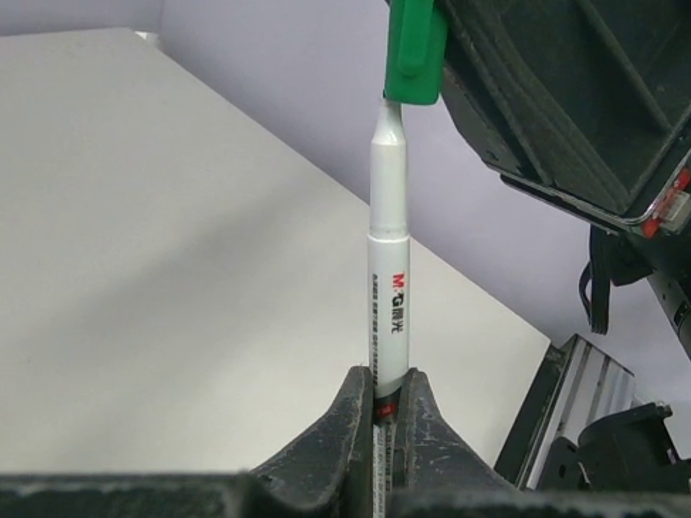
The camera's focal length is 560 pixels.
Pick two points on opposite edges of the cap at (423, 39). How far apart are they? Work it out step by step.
Real size ~ 1.2 cm
Endpoints: (388, 37), (445, 41)
Size in the image = sqrt((445 - 388)**2 + (41 - 37)**2) = 57 px
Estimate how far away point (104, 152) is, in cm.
56.0
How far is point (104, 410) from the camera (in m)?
0.387
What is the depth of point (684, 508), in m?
0.034
